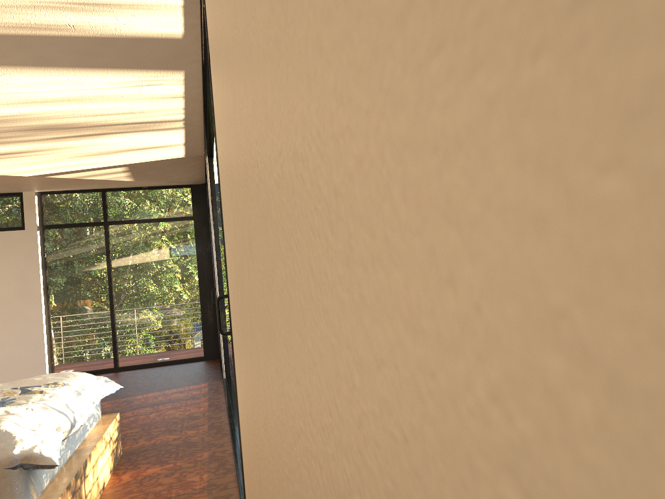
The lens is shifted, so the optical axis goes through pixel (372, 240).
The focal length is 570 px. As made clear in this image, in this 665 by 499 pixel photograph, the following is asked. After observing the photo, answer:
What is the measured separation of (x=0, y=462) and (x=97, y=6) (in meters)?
2.02

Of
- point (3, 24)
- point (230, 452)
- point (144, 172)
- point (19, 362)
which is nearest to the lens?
point (3, 24)

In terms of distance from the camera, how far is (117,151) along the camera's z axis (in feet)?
17.6

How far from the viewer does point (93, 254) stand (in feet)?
25.4

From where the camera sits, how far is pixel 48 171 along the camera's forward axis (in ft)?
17.9

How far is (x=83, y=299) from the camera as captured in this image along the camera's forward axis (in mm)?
7663

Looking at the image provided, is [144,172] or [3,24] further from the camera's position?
[144,172]

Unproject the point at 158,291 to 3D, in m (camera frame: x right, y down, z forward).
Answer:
(-2.96, 0.70, 7.93)

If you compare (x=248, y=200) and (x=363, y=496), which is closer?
(x=363, y=496)

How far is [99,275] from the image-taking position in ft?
25.4

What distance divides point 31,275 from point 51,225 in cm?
69

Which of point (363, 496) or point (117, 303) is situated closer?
point (363, 496)

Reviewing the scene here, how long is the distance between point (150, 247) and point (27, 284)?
155 centimetres

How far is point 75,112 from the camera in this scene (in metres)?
4.07

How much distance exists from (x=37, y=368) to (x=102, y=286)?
1281 millimetres

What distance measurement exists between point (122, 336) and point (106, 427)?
187 inches

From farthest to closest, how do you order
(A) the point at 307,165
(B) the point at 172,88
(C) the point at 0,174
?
(C) the point at 0,174 > (B) the point at 172,88 > (A) the point at 307,165

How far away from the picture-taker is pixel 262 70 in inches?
15.8

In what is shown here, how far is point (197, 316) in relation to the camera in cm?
804

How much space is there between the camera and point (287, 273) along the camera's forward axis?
35 centimetres

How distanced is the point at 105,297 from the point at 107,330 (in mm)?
445

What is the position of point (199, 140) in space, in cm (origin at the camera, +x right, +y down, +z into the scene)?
(-172, -100, 569)

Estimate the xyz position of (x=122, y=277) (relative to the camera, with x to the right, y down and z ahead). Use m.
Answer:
(-3.41, 0.49, 7.81)
